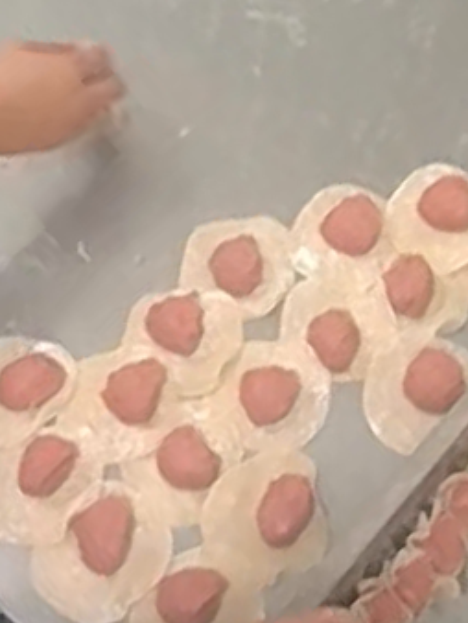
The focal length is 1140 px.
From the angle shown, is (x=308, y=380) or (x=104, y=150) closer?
(x=308, y=380)

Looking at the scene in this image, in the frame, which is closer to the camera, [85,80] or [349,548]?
[349,548]

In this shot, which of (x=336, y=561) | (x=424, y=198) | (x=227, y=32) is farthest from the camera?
(x=227, y=32)

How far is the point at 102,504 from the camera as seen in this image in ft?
2.300

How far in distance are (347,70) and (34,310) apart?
0.993 ft

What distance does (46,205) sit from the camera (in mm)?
829

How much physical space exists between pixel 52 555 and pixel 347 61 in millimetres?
434

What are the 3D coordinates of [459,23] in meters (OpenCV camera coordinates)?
(0.176, -0.225, 0.896)

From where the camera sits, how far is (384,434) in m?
0.726

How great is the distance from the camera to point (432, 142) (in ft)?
2.748

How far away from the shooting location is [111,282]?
0.789m

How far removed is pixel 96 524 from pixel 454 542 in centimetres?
21.5

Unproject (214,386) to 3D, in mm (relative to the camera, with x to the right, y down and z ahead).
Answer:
(-13, 49, 747)

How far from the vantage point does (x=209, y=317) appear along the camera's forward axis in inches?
30.19

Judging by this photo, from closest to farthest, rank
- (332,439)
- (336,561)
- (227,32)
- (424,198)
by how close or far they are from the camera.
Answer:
(336,561), (332,439), (424,198), (227,32)

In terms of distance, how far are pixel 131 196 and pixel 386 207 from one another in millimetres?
183

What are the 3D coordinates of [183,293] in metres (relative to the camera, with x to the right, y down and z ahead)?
(-0.034, -0.012, 0.774)

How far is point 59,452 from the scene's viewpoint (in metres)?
0.709

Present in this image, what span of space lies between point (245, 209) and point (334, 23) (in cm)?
19.2

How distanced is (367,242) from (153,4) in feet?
0.941

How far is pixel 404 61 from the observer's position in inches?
34.48

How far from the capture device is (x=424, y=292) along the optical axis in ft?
2.501

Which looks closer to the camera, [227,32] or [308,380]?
[308,380]
